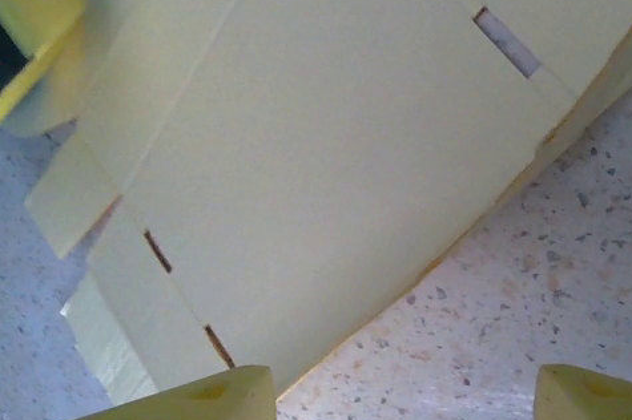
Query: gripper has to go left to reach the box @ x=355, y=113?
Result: Yes.
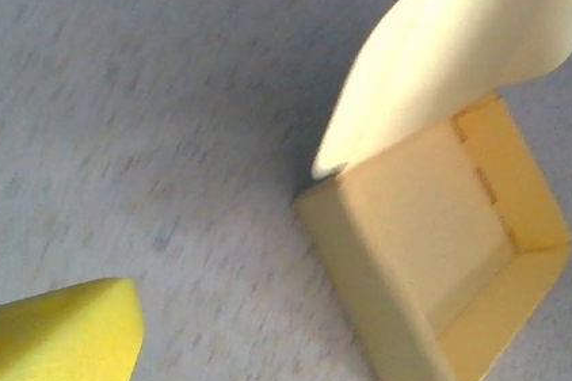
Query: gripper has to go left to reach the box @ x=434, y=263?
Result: No.
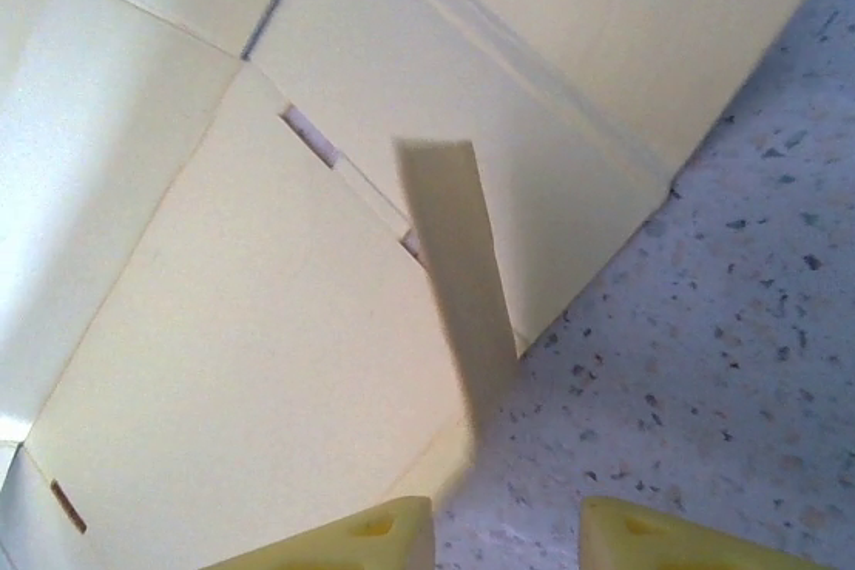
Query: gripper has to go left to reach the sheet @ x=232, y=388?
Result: Yes.
